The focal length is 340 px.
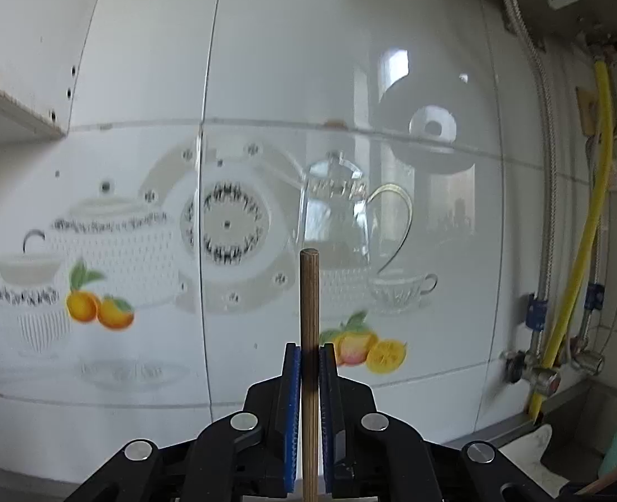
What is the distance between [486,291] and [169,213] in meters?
0.35

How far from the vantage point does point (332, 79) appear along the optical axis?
0.29 meters

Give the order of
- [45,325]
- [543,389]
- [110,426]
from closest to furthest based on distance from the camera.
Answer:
[45,325]
[110,426]
[543,389]

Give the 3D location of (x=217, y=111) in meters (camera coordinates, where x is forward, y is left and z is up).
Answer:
(0.270, 0.077, 0.119)

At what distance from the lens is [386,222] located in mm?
321

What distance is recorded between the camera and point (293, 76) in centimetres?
28.4

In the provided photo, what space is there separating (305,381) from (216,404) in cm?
22.0

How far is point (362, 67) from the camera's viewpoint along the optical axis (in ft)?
0.99

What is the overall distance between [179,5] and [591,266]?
613mm

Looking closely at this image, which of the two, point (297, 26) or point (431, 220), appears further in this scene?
point (431, 220)

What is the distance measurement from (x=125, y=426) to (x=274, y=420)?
284mm

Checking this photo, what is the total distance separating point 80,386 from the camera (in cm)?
25.2

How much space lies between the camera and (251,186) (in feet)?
0.93

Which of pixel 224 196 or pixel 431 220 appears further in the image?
pixel 431 220

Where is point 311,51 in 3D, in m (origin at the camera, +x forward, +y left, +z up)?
(0.286, -0.002, 0.189)

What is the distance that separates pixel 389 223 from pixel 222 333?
0.18m

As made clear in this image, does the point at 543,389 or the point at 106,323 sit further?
the point at 543,389

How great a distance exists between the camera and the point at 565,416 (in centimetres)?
42.3

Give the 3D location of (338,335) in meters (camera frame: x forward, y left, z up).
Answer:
(0.317, -0.029, -0.080)

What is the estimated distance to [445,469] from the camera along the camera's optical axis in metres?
0.06

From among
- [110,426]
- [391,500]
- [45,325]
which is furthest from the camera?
[110,426]

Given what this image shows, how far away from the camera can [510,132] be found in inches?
14.19

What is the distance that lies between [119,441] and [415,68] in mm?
490
